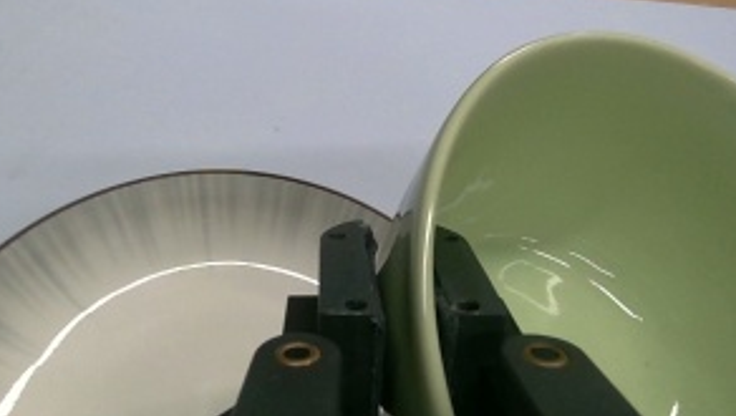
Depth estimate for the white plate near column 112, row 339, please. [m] 0.175 m.
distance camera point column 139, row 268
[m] 0.188 m from the camera.
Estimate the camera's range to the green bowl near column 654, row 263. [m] About 0.148 m.
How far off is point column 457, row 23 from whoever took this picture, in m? It's about 0.365 m away.
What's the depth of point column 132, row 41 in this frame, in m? Roughly 0.273 m.
